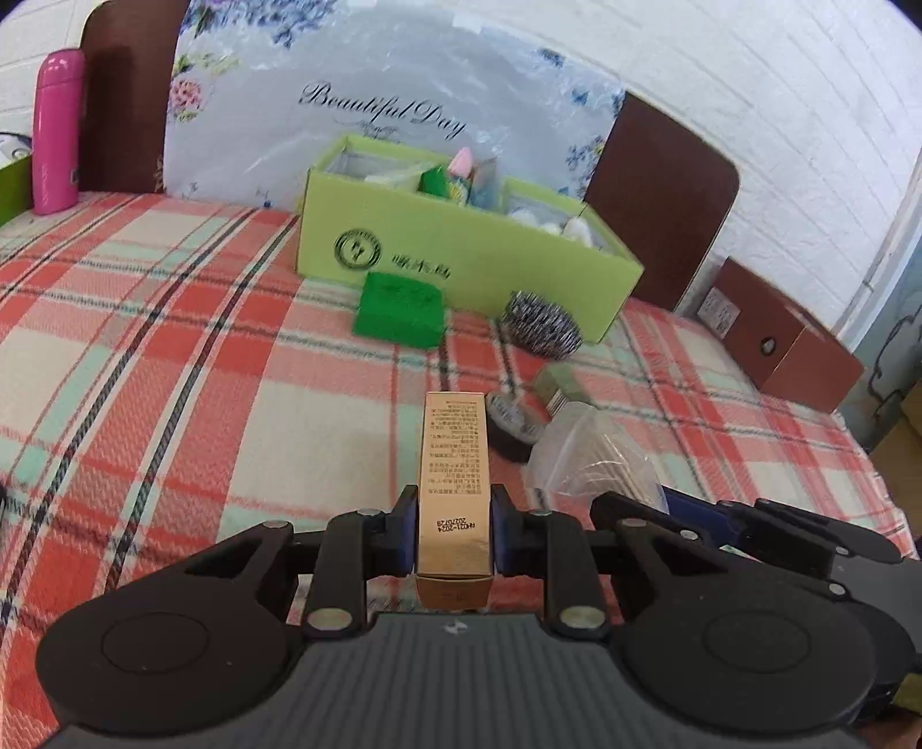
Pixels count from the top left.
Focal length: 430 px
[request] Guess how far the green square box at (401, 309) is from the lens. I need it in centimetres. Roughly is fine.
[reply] About 29 cm.
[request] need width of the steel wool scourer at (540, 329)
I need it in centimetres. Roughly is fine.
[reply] About 4 cm, judging by the image.
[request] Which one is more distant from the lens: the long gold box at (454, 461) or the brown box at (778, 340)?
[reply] Farther: the brown box
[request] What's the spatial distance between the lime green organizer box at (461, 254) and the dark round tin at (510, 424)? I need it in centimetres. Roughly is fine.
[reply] ~14 cm
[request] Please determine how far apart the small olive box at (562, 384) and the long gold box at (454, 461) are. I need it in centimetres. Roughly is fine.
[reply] About 16 cm apart.
